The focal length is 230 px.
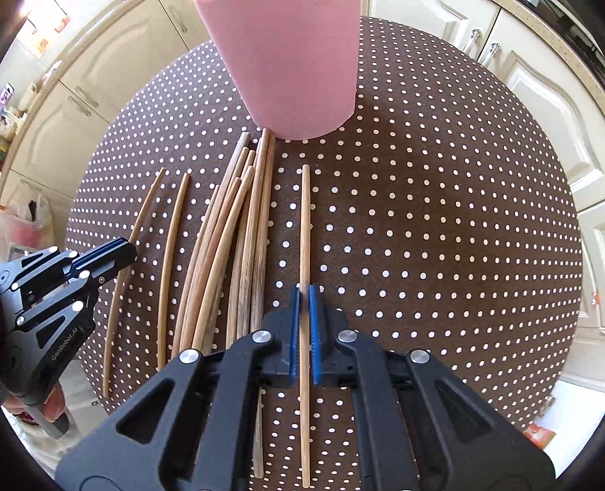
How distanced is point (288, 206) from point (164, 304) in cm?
10.5

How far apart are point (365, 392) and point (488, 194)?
0.154 meters

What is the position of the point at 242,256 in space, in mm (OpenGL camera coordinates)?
(-34, -13, -129)

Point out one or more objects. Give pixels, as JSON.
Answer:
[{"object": "bag", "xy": [27, 226]}]

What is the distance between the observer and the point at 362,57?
0.160m

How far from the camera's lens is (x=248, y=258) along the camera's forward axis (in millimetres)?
127

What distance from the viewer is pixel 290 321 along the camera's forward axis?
8.9 cm

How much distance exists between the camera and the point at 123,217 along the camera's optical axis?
15.1 centimetres

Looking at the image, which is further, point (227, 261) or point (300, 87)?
point (227, 261)

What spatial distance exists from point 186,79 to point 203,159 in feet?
0.387

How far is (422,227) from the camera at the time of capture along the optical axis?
12.6cm

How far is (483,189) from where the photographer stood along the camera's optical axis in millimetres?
126

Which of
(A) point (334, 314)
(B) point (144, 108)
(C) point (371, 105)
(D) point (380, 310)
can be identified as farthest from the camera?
(B) point (144, 108)

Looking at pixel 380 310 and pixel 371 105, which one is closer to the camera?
pixel 380 310

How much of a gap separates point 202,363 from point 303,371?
0.224ft

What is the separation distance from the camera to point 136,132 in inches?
6.74

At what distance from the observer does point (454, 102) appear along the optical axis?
144mm

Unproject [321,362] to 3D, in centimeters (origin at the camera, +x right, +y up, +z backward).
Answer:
(0.6, -4.3, -6.8)
